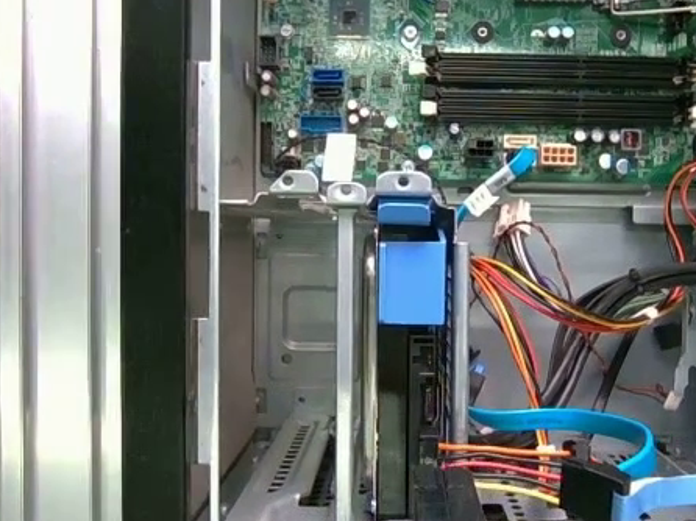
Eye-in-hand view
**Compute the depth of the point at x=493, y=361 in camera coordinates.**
About 34.6 cm from the camera.

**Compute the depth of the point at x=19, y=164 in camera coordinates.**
About 36.8 cm from the camera.

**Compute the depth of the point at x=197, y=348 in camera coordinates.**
About 18.9 cm from the camera.

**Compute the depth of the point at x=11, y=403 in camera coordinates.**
About 37.4 cm from the camera.

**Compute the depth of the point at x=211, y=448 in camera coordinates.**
About 19.1 cm from the camera.

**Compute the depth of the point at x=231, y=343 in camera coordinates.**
About 30.2 cm from the camera.

